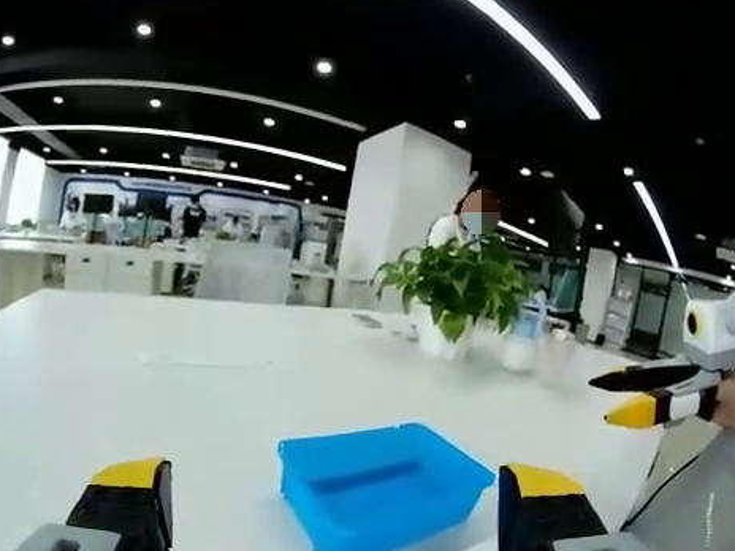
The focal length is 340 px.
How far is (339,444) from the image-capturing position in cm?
28.7

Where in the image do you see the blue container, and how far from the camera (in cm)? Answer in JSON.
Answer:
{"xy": [371, 486], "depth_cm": 28.4}

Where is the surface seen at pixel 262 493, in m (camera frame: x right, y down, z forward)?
(-0.093, 0.198, 0.247)

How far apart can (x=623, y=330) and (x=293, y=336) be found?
5.665m

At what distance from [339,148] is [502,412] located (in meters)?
4.686

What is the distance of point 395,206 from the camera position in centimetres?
315.6

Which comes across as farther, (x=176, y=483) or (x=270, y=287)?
(x=270, y=287)

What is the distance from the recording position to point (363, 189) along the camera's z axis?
3.657 metres

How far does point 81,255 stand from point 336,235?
357.8 centimetres

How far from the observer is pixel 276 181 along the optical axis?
500.7 centimetres

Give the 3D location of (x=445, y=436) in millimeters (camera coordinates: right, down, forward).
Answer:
(114, 222, 421)

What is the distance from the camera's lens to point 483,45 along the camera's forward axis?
198.9cm

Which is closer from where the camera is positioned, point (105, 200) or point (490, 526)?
point (490, 526)

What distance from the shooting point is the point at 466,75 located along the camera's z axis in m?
2.431

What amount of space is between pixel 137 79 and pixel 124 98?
2.026 ft

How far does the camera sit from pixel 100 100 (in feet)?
9.012

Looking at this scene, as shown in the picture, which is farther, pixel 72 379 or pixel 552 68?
pixel 552 68

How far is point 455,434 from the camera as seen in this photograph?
1.412 ft
